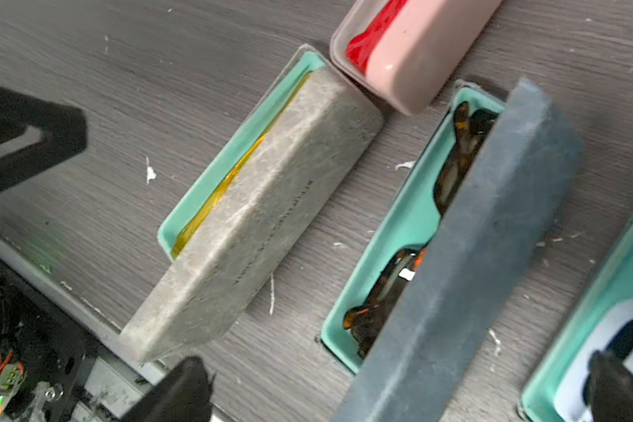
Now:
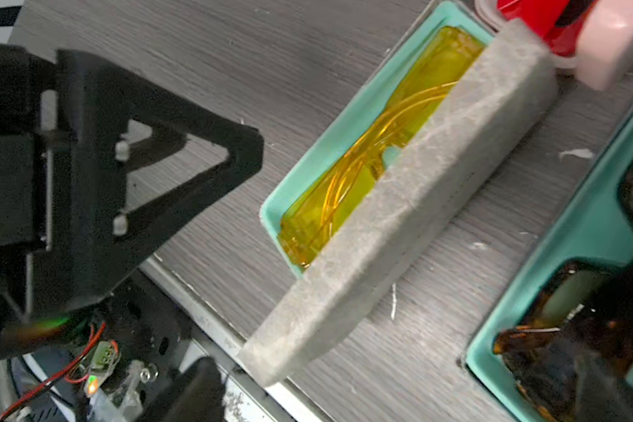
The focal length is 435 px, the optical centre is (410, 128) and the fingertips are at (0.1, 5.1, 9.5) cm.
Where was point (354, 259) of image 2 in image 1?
[208, 250]
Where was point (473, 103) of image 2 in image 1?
[292, 127]
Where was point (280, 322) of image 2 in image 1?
[151, 306]
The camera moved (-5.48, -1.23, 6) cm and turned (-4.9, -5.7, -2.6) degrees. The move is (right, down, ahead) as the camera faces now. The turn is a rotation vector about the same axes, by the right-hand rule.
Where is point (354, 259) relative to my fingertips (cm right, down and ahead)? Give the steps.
In image 1: (208, 250)
Lens distortion: small
Without the rotation = (208, 250) rotated by (4.9, 5.7, 2.6) degrees = (258, 199)
Shift in x = 258 - 354 = -96 px
Pixels from centre = 258 - 410 = -152 px
Depth = (focal length × move right - pixels from centre × move ahead) / shift = (435 × (-5.48) - (-152) × 6) / (-96) = (-2383.8 - (-912)) / (-96) = -1471.8 / (-96) = 15.3 cm
Right of the camera ≈ -2.0 cm
Down from the camera ≈ 4.3 cm
Offset = (right, down, depth) - fingertips = (-2.0, 4.3, 15.3) - (0.1, 5.1, 9.5) = (-2.1, -0.8, 5.8) cm
Between the fingers? no
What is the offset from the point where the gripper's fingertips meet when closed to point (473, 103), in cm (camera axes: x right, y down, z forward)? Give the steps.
In image 1: (292, 127)
Lens distortion: small
Without the rotation = (292, 127) rotated by (4.9, 5.7, 2.6) degrees = (338, 86)
Shift in x = 338 - 473 = -135 px
Pixels from centre = 338 - 410 = -72 px
Depth = (focal length × move right - pixels from centre × move ahead) / shift = (435 × (-5.48) - (-72) × 6) / (-135) = (-2383.8 - (-432)) / (-135) = -1951.8 / (-135) = 14.5 cm
Right of the camera = (x - centre x) × depth / focal length = (473 - 410) × 14.5 / 435 = 2.1 cm
Down from the camera = (y - centre y) × depth / focal length = (103 - 128) × 14.5 / 435 = -0.8 cm
Offset = (right, down, depth) - fingertips = (2.1, -0.8, 14.5) - (0.1, 5.1, 9.5) = (2.0, -5.9, 5.0) cm
Between the fingers? no
